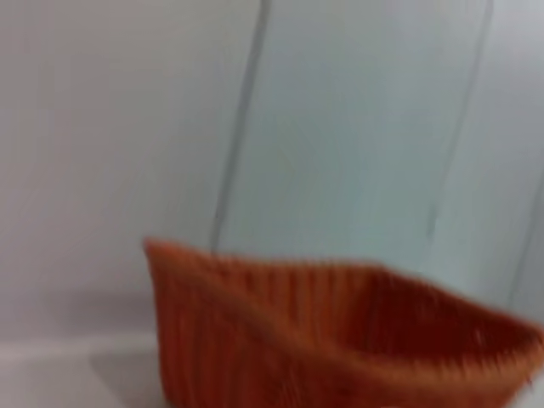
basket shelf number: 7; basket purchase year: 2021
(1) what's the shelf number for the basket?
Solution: shelf number 7
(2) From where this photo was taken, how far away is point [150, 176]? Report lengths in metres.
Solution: 0.457m
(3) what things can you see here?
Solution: an orange basket on a pale surface, with whitish panels behind it.
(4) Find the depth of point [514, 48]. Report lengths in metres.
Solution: 0.727m
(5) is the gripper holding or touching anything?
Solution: no gripper is visible in the photo, so nothing can be seen being held or touched.
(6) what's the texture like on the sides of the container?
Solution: it has vertical ribs running down its sides.
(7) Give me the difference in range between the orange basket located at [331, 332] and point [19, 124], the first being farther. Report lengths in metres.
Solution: 0.130m
